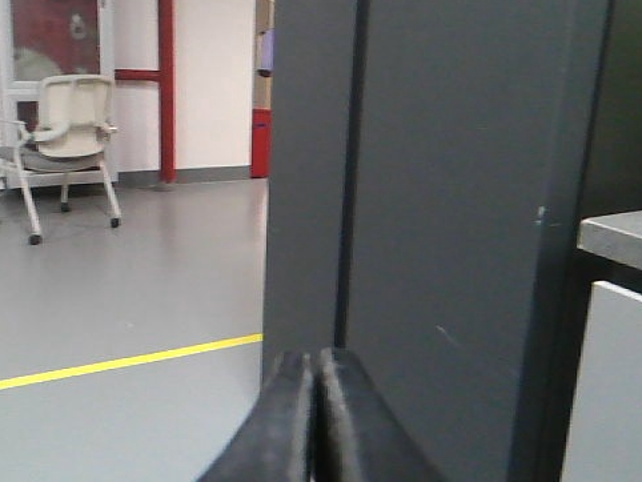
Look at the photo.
camera to the spot at pixel (108, 330) distance pls
about 245.5 centimeters
Compute the depth of the spot at pixel (468, 265) in camera coordinates.
about 110.5 centimeters
depth of the spot at pixel (602, 157)
about 99.3 centimeters
Now find how far the spot at pixel (333, 0) is from the spot at pixel (602, 235).
about 77.8 centimeters
farther from camera: the spot at pixel (602, 235) or the spot at pixel (516, 398)?
the spot at pixel (516, 398)
What's the camera depth reading for the spot at pixel (333, 0)?
about 137.2 centimeters
The spot at pixel (578, 212) — depth?
about 100.0 centimeters
